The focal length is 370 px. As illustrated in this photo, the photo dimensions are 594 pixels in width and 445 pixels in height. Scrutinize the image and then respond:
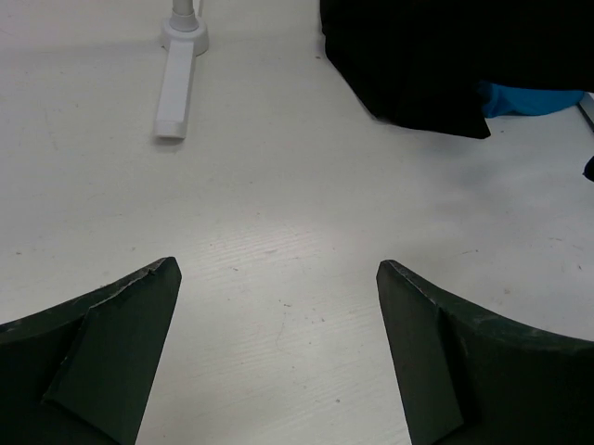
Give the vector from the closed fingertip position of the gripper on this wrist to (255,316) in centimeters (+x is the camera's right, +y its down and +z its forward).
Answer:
(-2.4, 6.1, 16.4)

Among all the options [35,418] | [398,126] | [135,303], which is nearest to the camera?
[35,418]

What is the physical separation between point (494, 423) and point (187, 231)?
31.0 centimetres

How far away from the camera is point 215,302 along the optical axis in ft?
1.031

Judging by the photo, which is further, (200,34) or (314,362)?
(200,34)

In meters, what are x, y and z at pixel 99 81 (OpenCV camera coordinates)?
(-0.225, -0.172, 0.427)

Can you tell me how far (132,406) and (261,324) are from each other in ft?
0.670

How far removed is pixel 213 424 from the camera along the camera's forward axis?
0.268 meters

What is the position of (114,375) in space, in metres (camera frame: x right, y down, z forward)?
(-0.048, 0.041, 0.099)

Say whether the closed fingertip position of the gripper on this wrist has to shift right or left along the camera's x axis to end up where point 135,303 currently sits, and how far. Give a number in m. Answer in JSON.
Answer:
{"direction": "left", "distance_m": 0.042}

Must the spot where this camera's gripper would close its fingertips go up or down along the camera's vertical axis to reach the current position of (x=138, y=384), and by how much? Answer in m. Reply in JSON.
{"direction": "down", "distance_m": 0.033}

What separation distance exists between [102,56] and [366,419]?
496 millimetres

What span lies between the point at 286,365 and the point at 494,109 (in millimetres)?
436

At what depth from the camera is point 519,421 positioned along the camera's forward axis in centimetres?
6.2

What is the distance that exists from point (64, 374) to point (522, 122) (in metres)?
0.586

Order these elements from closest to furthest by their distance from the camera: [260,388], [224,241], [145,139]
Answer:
[260,388], [224,241], [145,139]

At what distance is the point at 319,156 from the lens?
1.363ft

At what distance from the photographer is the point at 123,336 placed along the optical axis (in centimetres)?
10.4

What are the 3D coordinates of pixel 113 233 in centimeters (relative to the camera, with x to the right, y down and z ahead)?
(-16.2, 0.7, 33.4)

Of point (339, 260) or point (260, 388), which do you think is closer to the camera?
point (260, 388)

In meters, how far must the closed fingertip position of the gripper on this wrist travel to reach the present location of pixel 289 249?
0.201

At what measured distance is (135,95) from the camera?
42.4 cm

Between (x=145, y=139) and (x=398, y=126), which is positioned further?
(x=398, y=126)

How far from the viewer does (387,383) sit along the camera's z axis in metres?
0.300

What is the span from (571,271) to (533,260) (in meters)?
0.042

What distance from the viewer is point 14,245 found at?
31.5 cm

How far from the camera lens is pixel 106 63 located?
1.455ft
